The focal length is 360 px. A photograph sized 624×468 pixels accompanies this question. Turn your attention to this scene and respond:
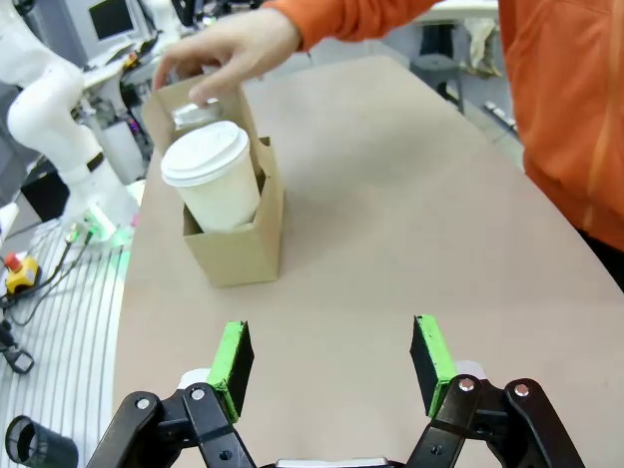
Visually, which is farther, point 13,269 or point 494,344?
point 13,269

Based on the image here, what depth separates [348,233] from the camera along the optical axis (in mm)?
455

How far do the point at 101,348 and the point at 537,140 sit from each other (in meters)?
0.782

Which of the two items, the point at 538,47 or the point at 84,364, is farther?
the point at 84,364

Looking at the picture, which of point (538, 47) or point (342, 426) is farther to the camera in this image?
point (538, 47)

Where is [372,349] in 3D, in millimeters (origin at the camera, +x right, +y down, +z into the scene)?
(60, 113, 341)

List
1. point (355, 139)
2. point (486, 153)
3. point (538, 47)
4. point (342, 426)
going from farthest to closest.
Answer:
point (355, 139)
point (486, 153)
point (538, 47)
point (342, 426)

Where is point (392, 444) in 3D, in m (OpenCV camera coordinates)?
(0.070, 0.182, 0.272)

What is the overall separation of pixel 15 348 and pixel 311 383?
2.239 ft

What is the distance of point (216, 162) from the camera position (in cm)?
31.9

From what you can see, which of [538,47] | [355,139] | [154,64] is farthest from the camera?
[154,64]

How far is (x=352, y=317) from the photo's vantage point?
370mm

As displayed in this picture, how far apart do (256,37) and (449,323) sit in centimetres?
33.9

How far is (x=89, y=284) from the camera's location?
0.682 metres

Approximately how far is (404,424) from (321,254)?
0.222 metres

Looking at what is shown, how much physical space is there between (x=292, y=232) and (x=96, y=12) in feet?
10.188

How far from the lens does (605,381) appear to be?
253mm

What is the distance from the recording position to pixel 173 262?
0.473 meters

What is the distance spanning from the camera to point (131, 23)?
2.248m

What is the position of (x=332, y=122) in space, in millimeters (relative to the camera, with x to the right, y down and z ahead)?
(39, -210, 662)

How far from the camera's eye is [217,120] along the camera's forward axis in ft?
1.200

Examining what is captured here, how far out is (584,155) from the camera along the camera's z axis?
1.097ft

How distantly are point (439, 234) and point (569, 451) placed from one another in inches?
15.00
